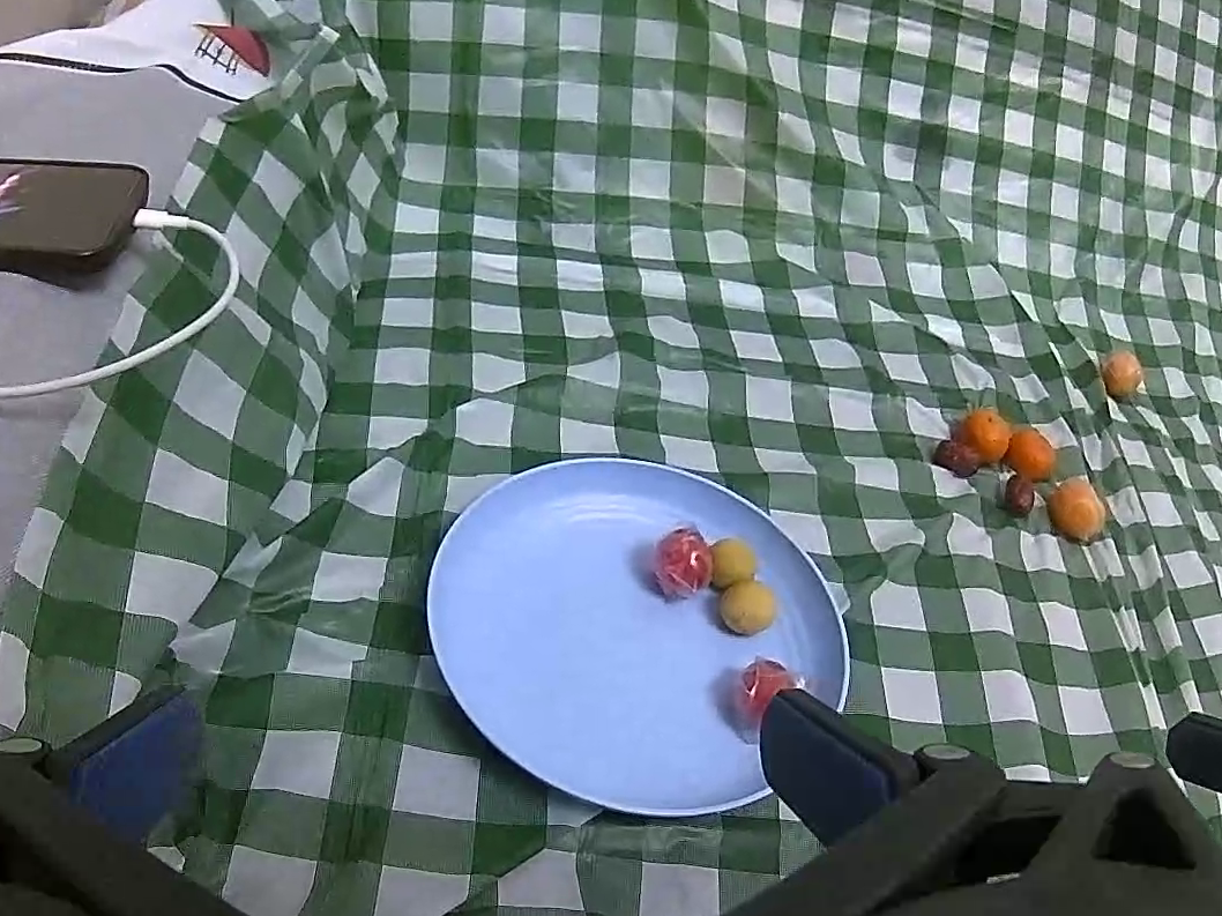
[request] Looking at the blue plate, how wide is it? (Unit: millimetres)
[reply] Around 160 mm
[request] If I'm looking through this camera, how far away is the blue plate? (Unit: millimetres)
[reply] Around 376 mm
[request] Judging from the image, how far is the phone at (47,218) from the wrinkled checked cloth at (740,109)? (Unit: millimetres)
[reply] Around 531 mm
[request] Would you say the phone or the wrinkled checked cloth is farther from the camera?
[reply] The wrinkled checked cloth
